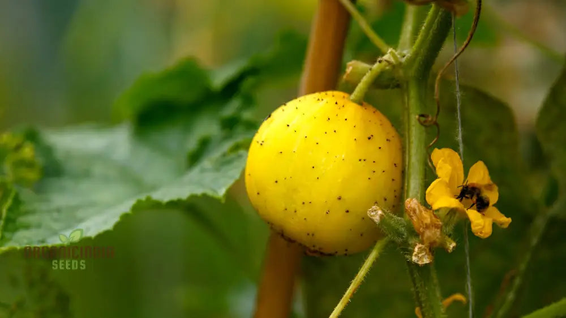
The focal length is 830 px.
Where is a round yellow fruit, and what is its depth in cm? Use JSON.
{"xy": [324, 171], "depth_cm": 36.9}
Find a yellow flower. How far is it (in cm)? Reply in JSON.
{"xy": [454, 188], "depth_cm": 36.6}
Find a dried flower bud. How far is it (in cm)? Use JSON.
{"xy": [424, 222], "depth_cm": 34.8}
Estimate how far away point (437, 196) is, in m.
0.354
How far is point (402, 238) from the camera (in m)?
0.357
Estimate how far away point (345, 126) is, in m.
0.379
